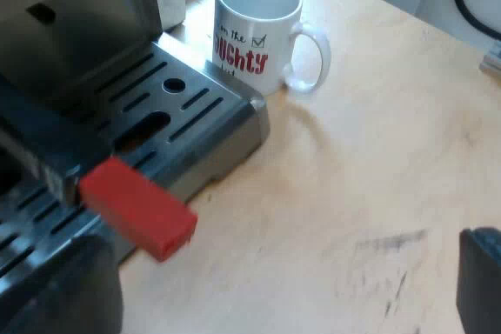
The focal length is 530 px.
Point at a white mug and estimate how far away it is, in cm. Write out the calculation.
Position in the image: (258, 5)
Endpoints: (214, 30), (325, 35)
Span in pixels = sqrt((325 - 214)^2 + (35 - 30)^2) = 111 px
Actual span ≈ 10.2 cm
Distance from the camera = focal length * actual span / span in pixels = 530 * 10.2 / 111 = 48.7 cm
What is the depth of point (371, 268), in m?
0.422
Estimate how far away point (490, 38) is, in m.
1.305
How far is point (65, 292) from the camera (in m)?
0.092
